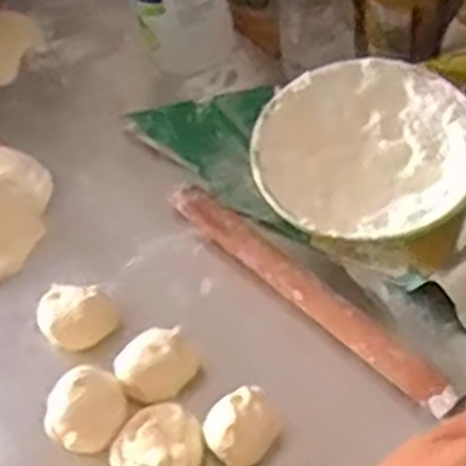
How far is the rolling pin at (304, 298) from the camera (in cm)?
67.3
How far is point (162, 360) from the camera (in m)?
0.623
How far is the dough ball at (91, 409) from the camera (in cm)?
62.1
